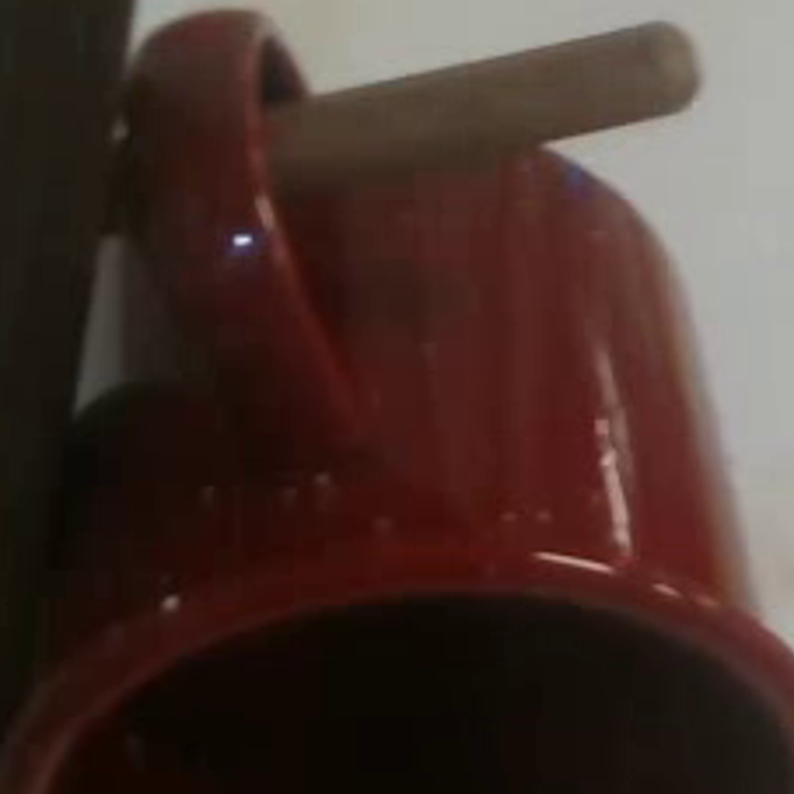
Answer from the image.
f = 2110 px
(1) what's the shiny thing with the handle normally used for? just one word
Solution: drinking
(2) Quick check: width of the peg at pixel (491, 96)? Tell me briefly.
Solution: Around 1.0cm across.
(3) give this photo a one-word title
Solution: mug
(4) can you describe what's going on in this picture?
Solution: a glossy red mug is hanging by its handle from a wooden peg, with its dark open rim facing the camera. there's a dark upright shape along the left side and a pale background behind it. the shot is close up, dim and a bit blurry.
